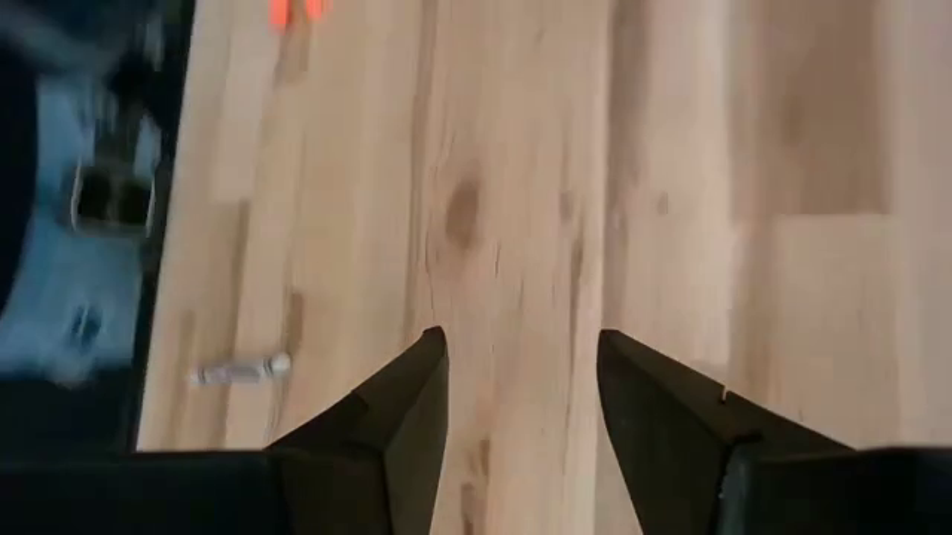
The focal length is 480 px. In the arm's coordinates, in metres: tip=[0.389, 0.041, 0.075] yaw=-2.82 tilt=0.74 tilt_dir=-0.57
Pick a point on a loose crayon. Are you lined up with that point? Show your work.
Loose crayon: at (238, 369)
Going straight down, the gripper lands at: (625, 353)
Error right in the picture ≈ -0.224 m
Error up in the picture ≈ -0.009 m
Picture right, in the arm's axes = (cos(yaw), sin(yaw)) = (cos(-2.82), sin(-2.82)) = (-0.949, -0.316)
Picture up, in the arm's axes = (-sin(yaw), cos(yaw)) = (0.316, -0.949)
Move = error right · picture right + error up · picture up = -0.224 · (-0.949, -0.316) + (-0.009) · (0.316, -0.949) = (0.210, 0.079) m
Target = tip + move = (0.389, 0.041) + (0.210, 0.079) = (0.599, 0.120) m
Distance to move = √(0.210² + 0.079²) = 0.224 m
Lined up (within 0.02 m)? 0.224 ≥ 0.02, so no
